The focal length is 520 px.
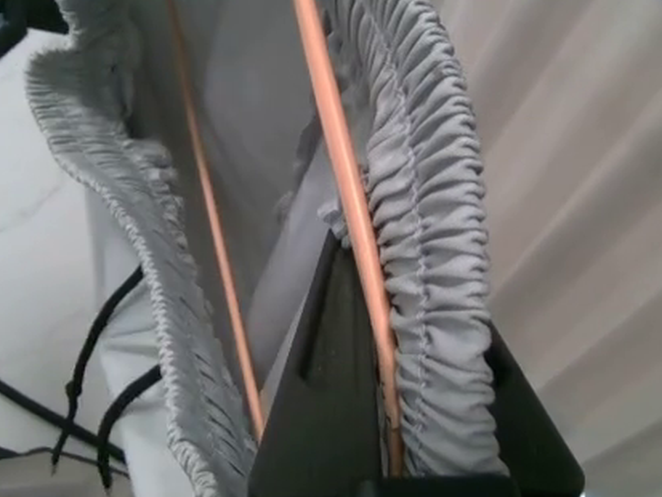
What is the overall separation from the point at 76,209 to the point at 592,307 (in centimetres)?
131.9

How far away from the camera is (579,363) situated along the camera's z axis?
1231mm

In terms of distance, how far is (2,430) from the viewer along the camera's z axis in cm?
102.4

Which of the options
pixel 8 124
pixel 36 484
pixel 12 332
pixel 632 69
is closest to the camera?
pixel 36 484

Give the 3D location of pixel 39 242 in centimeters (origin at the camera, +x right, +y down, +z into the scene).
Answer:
(-72.8, -1.5, 129.8)

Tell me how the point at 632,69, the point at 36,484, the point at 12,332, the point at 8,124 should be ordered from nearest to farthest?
the point at 36,484, the point at 632,69, the point at 12,332, the point at 8,124

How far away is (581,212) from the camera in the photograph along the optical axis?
114.4cm

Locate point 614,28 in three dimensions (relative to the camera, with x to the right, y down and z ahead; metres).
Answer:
(0.555, -0.432, 0.991)

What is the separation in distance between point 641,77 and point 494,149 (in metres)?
0.40

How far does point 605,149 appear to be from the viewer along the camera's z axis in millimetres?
1065

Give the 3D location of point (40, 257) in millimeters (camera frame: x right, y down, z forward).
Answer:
(-713, 21, 1279)

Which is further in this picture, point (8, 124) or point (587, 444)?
point (8, 124)

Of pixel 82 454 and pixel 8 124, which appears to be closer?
pixel 82 454

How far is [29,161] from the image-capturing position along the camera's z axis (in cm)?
143.3

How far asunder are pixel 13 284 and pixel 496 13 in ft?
4.22

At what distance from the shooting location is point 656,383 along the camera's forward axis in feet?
3.57

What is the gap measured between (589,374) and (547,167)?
19.71 inches

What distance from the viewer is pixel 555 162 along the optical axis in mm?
1172

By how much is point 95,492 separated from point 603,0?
1.26 m

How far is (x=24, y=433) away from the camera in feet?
3.40

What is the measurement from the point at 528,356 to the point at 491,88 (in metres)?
0.70

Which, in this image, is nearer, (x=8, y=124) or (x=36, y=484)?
(x=36, y=484)

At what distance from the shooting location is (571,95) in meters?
1.10
